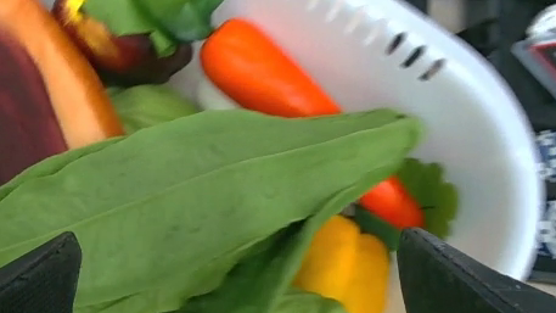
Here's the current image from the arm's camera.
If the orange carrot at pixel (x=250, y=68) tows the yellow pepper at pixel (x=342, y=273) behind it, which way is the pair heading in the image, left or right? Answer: left
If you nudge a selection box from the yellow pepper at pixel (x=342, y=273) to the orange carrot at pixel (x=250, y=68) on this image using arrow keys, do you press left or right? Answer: left
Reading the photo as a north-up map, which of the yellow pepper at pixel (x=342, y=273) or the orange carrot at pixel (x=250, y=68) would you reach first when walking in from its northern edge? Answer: the orange carrot
